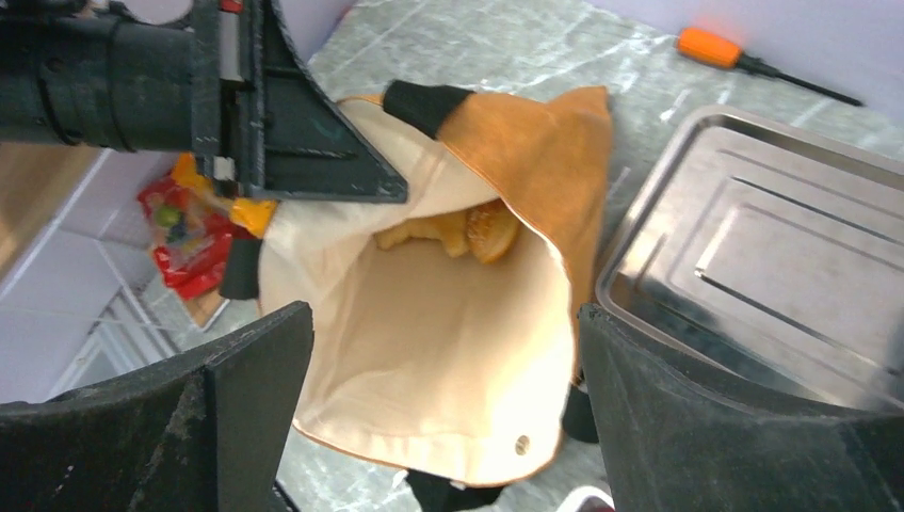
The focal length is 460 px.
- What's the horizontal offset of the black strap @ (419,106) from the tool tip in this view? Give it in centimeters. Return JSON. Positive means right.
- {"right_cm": -1.4}
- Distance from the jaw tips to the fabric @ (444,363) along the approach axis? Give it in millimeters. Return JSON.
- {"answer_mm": 95}
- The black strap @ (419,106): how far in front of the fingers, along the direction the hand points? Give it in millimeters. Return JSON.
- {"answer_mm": 111}
